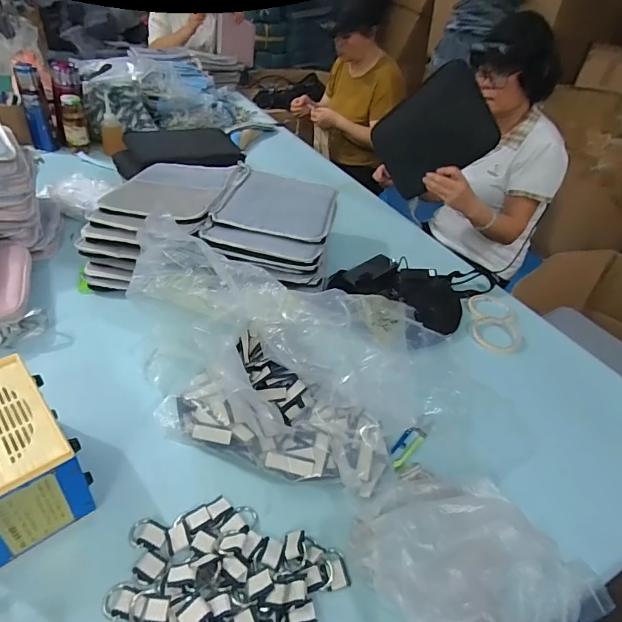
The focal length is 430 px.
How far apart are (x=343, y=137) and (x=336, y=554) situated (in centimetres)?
170.6

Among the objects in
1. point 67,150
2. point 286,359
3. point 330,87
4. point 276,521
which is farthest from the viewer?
point 330,87

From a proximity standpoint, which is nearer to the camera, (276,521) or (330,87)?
(276,521)

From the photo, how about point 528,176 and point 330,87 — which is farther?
point 330,87

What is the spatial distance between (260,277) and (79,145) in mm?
1016

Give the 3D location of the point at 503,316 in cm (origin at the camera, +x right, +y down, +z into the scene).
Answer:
(39.8, 1.1, 89.0)

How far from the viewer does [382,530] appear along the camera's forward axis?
0.461 metres

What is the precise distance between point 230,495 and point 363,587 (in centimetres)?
19.0

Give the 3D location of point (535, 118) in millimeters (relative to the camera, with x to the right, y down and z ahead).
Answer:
(631, -541, 1212)

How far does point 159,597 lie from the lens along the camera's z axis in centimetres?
44.1

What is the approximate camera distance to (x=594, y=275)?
5.039ft

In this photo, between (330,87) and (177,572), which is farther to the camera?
(330,87)

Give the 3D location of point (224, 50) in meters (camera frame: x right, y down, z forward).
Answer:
(-0.460, -1.392, 2.302)

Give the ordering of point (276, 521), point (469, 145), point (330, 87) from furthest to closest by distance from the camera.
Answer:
1. point (330, 87)
2. point (469, 145)
3. point (276, 521)

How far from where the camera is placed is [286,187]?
0.932 m

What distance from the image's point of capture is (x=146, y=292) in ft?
2.107

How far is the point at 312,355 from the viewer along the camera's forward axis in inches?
25.79

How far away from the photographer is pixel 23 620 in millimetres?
424

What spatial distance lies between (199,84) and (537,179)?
4.049 feet

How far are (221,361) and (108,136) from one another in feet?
3.438

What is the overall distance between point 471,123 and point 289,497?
90.0 centimetres

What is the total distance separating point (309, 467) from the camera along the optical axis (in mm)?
542

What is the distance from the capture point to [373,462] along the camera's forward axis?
56.8 cm
